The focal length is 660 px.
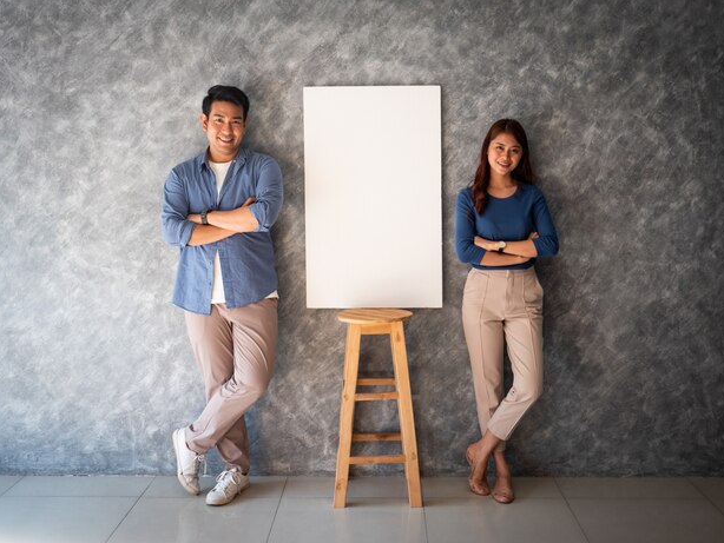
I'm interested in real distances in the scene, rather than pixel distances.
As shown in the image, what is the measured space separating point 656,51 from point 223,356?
2822mm

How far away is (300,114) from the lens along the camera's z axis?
11.9 ft

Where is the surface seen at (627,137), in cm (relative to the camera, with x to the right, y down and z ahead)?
(144, -73, 359)

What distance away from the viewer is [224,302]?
342cm

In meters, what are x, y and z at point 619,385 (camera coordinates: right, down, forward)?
(1.43, 0.64, 3.69)

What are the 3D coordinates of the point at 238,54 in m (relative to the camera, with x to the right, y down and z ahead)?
(-0.67, -1.17, 3.60)

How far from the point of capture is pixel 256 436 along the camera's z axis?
148 inches

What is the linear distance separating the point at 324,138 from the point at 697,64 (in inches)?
80.2

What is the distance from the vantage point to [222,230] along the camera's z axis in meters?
3.34

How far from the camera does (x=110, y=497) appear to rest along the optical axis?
3.48 meters

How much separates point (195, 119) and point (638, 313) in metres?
2.66

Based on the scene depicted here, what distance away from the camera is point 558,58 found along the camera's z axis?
355 centimetres

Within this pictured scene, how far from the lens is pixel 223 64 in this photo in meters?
3.61

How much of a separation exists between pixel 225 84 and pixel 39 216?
1.28 metres

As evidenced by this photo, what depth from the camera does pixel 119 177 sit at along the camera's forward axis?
3.68 m

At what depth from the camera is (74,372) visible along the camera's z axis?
148 inches

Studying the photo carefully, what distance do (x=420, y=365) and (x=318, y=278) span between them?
0.75 m

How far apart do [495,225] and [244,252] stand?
51.2 inches
